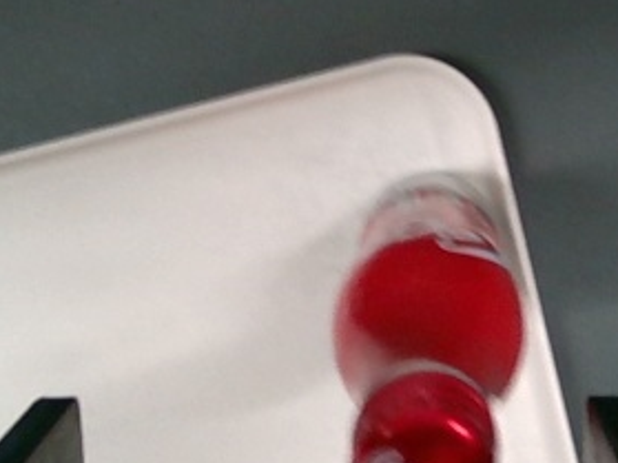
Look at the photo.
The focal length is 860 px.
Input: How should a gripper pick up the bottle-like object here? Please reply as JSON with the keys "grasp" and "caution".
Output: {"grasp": "close the jaws gently around the middle of its body", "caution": "avoid squeezing too hard or catching the tray's rim"}
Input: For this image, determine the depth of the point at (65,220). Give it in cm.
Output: 34.4
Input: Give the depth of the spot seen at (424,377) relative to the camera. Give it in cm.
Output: 17.1
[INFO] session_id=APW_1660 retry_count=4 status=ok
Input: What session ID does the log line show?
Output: APW_1660
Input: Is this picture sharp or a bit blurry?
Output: A bit blurry
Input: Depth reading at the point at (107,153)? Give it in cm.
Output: 33.6
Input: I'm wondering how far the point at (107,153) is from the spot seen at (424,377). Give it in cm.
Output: 20.2
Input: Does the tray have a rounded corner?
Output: Yes, it does
